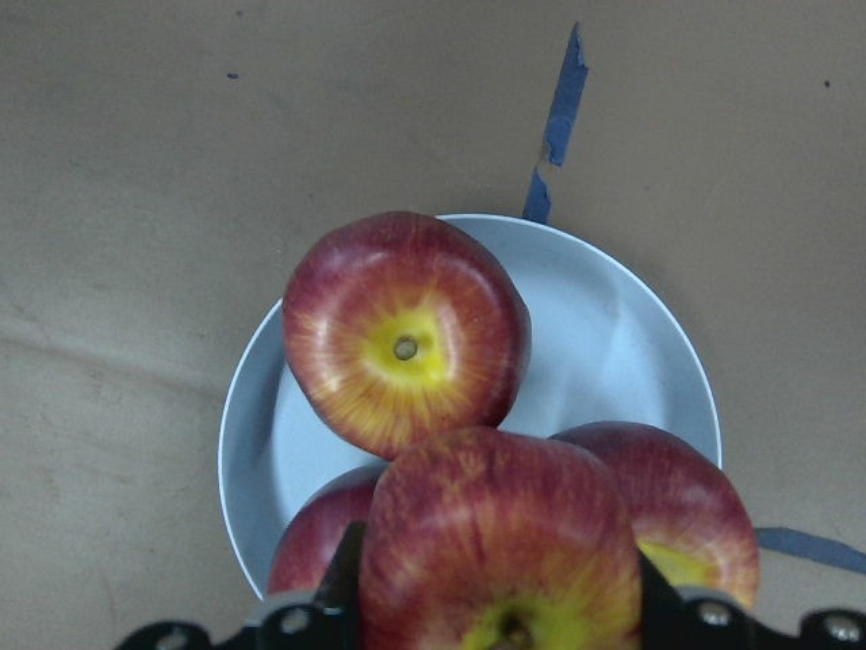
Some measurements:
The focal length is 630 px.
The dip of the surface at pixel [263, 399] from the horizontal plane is 45°.
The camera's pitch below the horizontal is 86°.
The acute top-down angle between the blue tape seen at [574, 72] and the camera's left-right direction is 75°.
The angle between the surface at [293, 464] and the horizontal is 3°.
